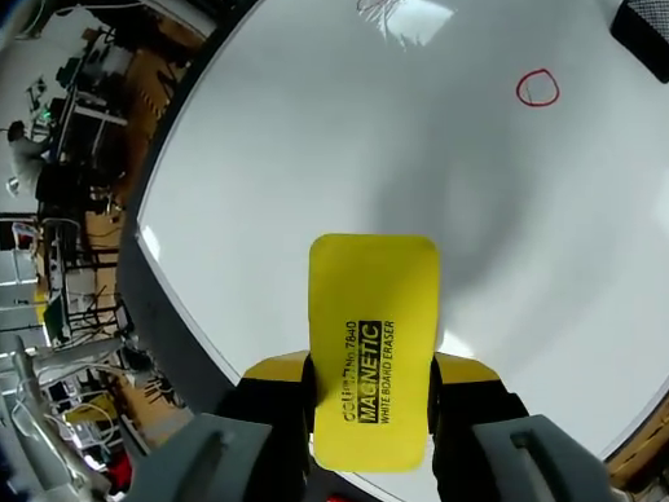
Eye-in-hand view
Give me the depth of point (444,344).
15.8 centimetres.
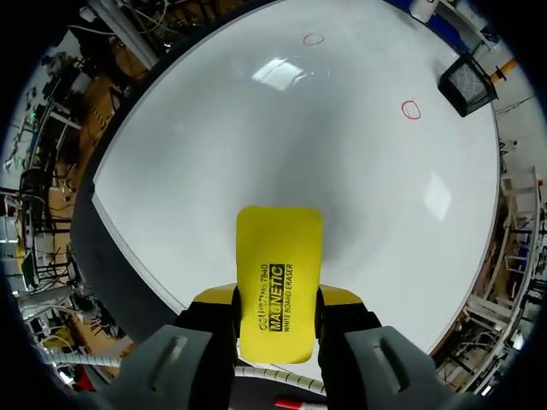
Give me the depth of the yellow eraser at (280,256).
9.0 centimetres.
